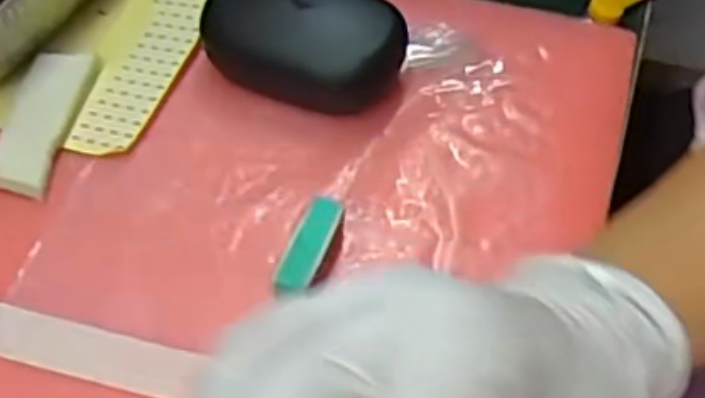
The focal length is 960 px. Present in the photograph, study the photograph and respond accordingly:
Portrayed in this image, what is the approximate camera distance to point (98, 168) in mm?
385

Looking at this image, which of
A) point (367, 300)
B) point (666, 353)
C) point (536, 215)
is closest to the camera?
point (367, 300)

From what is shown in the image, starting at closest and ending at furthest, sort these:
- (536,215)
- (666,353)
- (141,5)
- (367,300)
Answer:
(367,300) < (666,353) < (536,215) < (141,5)

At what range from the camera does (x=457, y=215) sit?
37.6cm

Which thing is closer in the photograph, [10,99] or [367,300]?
[367,300]

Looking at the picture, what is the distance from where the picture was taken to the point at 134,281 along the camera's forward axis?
35.8 centimetres

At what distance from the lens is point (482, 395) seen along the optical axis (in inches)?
7.27

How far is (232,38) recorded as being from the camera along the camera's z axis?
0.40m

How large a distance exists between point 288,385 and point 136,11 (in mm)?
289

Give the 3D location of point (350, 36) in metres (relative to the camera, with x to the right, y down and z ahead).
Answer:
(-0.001, -0.066, 0.388)

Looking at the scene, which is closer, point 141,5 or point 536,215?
point 536,215

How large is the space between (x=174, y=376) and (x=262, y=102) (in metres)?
0.13

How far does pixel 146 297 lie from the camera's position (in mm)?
354

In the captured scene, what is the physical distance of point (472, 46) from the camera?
43.4cm

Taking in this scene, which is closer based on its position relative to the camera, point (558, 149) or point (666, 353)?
point (666, 353)

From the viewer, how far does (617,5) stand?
0.45m

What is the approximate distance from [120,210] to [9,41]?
0.271ft

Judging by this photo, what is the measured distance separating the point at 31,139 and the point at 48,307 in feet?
0.23

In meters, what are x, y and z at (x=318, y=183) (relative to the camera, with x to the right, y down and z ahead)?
(-0.014, -0.006, 0.388)

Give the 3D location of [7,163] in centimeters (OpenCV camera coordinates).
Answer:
(-13.3, -1.4, 37.6)

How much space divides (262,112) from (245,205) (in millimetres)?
49

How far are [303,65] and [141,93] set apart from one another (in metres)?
0.07

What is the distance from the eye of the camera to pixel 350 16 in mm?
396
